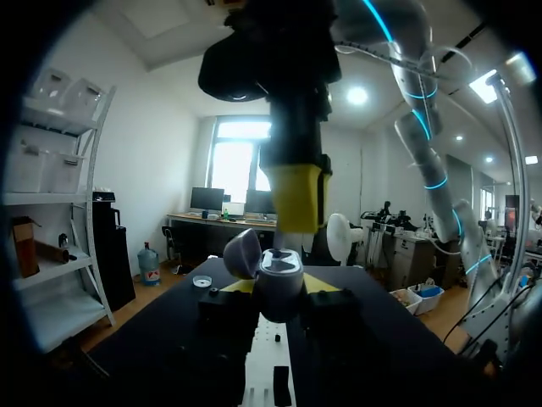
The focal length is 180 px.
The surface at (156, 80) is at a depth of 1.39 m.
Measured from the camera, the surface at (413, 305) is 0.96 m away.
The distance between the lens and the surface at (390, 174) is 2.48 m.
From the lens, the surface at (165, 227) is about 1.76 m away.
The distance from the surface at (135, 280) to the surface at (156, 80) is 2.43 m.
Checking the surface at (395, 264) against the surface at (198, 209), the one with less depth is the surface at (395, 264).
From the lens, the surface at (135, 280) is about 1.43 m away.
The distance from the surface at (390, 174) to the surface at (165, 227) is 3.32 m.
